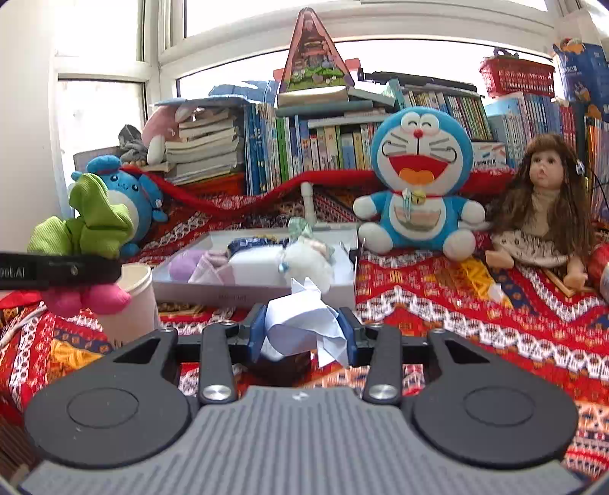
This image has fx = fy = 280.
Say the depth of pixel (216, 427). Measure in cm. 4.4 centimeters
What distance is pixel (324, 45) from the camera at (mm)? 589 millimeters
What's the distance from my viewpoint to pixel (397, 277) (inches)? 14.7 inches
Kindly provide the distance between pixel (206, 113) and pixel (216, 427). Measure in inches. 27.6 inches
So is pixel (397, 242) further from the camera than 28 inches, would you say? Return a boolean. false
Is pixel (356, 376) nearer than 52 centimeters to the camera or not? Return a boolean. true
